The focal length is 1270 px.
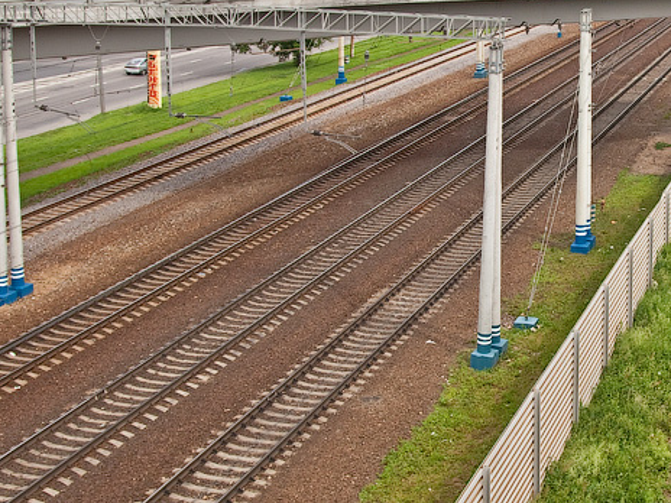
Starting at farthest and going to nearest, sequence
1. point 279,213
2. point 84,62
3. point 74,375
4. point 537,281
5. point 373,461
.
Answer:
point 84,62 > point 279,213 > point 537,281 > point 74,375 > point 373,461

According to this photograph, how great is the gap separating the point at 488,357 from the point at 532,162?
16004 millimetres

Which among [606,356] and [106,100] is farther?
[106,100]

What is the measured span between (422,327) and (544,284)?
338cm

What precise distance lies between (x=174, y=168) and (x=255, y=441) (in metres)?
18.1

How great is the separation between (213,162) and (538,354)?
55.1 ft

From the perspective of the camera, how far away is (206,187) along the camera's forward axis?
32.2 meters

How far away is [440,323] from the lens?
21775mm

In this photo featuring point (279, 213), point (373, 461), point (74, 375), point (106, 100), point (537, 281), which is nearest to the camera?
point (373, 461)

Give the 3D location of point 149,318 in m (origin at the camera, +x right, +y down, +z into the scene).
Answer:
(-3.18, 1.16, 22.40)

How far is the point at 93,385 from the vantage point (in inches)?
765

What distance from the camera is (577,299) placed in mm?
22689

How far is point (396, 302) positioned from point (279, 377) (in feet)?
13.4

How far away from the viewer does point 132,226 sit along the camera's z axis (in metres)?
28.5

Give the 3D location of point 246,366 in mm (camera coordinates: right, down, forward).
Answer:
(-1361, 1779, 19954)

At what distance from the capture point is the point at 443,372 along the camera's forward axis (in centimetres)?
1953

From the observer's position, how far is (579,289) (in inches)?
916

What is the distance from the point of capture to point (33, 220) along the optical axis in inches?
1148

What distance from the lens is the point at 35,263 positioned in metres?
25.9

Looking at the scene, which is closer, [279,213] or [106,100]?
[279,213]

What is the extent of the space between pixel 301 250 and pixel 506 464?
43.1 ft

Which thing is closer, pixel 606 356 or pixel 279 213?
pixel 606 356

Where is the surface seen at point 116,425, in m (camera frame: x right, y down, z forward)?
(-2.97, 2.38, 17.81)
